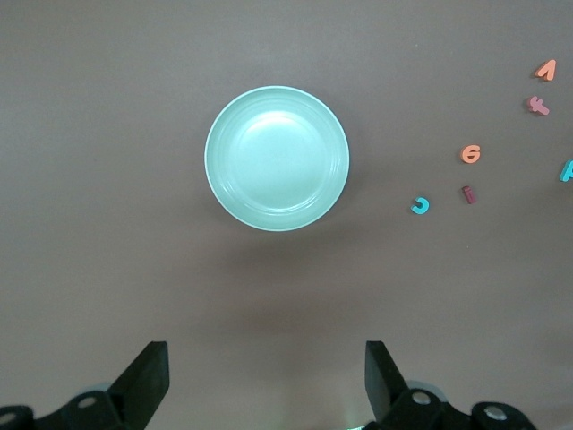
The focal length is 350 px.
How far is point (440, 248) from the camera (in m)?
0.54
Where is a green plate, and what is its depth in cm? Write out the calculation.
Location: (277, 147)
Endpoints: (277, 86), (277, 230)
Span in the image = 230 - 86 = 144 px
Actual span ≈ 19.6 cm
Distance = focal length × actual span / span in the image = 350 × 19.6 / 144 = 47.6 cm
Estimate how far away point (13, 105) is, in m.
0.47
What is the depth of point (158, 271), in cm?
54.5
